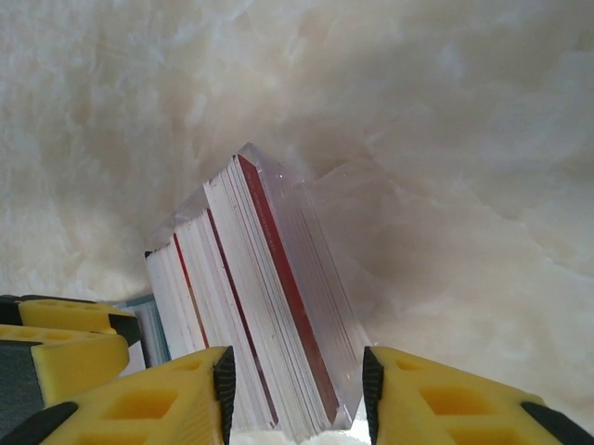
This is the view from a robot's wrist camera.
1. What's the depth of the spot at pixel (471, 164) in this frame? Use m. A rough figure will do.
0.15 metres.
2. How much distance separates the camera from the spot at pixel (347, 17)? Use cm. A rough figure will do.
18 centimetres.
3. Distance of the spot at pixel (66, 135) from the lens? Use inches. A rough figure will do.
13 inches.
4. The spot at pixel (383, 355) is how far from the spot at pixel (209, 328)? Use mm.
84 millimetres.
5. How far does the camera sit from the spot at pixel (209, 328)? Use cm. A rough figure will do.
15 centimetres.
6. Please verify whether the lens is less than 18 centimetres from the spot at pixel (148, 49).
Nope.
